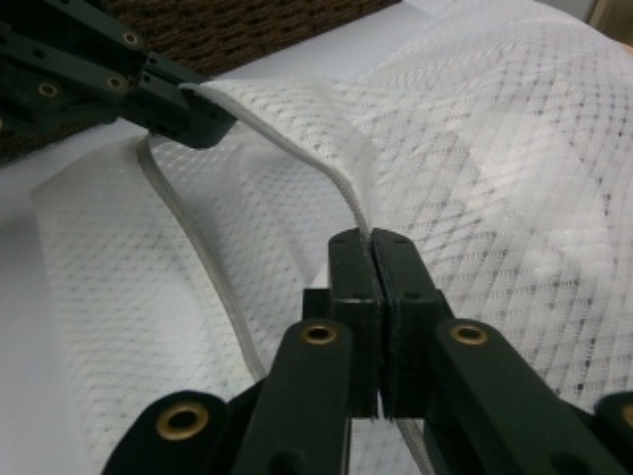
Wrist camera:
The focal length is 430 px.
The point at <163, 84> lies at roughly 0.17 meters from the camera.
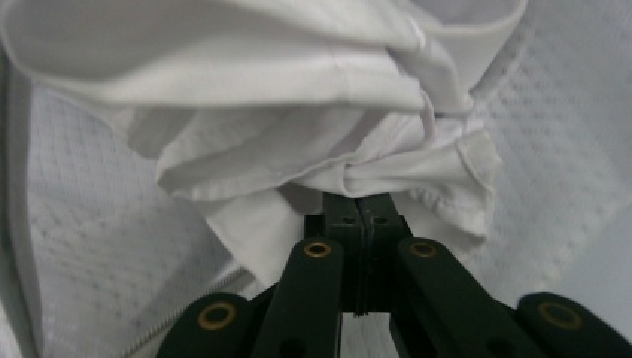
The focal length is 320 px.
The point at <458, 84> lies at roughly 0.11 meters from the camera.
